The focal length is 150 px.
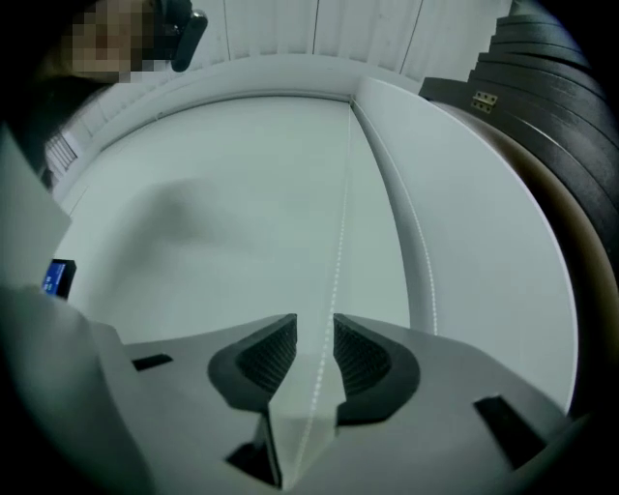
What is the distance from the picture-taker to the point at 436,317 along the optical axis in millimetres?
157

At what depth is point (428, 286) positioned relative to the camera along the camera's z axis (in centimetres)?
18.8

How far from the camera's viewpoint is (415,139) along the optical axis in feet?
0.773
